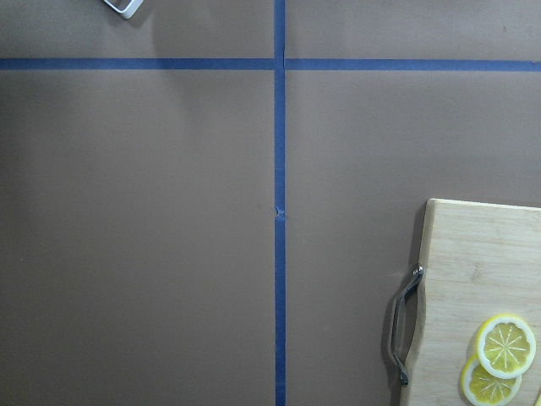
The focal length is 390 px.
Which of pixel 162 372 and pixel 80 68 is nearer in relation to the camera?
pixel 80 68

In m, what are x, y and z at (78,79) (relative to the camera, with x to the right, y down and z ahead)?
(-0.170, -0.111, 0.347)

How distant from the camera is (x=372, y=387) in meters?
0.38

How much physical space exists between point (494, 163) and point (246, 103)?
0.24 metres

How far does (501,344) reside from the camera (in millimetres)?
362

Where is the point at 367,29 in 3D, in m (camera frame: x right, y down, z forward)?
(0.086, -0.158, 0.352)

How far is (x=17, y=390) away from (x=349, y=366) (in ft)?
1.04

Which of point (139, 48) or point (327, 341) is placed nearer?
point (139, 48)

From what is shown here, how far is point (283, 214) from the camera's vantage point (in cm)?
36.5

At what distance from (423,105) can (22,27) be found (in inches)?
14.26

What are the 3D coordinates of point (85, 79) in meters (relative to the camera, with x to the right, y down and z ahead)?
(-0.164, -0.112, 0.347)

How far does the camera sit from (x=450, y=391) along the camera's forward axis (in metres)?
0.37

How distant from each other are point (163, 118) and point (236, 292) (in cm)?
17.2

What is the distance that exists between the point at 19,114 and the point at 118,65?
0.10 metres

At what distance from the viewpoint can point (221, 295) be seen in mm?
370

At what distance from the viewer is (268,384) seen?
37.9cm

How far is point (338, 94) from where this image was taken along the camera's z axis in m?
0.36

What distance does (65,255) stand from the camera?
36.1cm

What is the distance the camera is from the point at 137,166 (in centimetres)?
35.6

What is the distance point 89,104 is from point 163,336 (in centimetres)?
22.3

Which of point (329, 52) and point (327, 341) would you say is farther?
point (327, 341)
